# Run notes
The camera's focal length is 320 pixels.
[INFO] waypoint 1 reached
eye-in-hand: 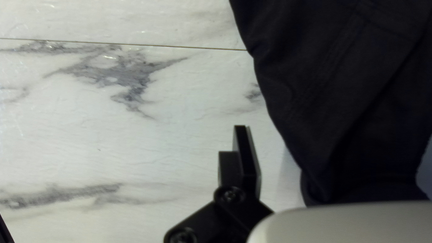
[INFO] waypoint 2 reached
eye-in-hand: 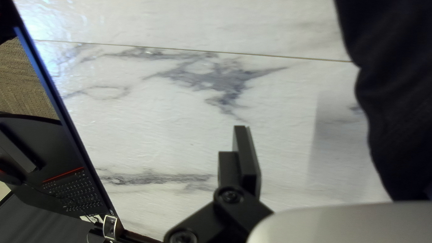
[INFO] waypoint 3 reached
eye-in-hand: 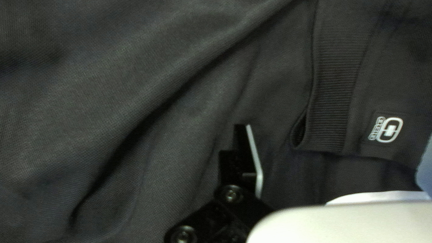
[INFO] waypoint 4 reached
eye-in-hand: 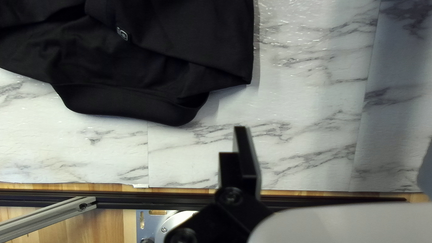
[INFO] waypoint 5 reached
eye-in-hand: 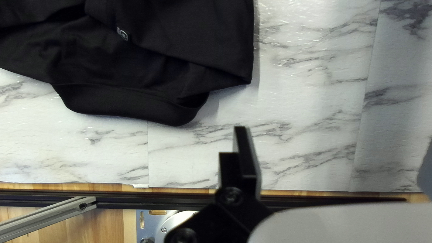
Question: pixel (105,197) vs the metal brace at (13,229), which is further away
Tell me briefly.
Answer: Pixel (105,197), I'd say.

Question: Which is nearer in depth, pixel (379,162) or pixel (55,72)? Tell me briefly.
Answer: Pixel (55,72) is closer to the camera.

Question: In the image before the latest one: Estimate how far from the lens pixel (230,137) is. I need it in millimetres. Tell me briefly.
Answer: That's 465 millimeters.

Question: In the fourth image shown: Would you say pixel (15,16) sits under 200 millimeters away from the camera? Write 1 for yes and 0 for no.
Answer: 0

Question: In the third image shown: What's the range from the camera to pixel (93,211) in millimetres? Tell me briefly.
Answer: Approximately 166 millimeters.

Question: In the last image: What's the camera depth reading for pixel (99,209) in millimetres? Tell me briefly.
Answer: 488 millimeters from the camera.

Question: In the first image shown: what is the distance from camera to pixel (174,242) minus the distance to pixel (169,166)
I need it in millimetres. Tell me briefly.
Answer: About -161 millimeters.

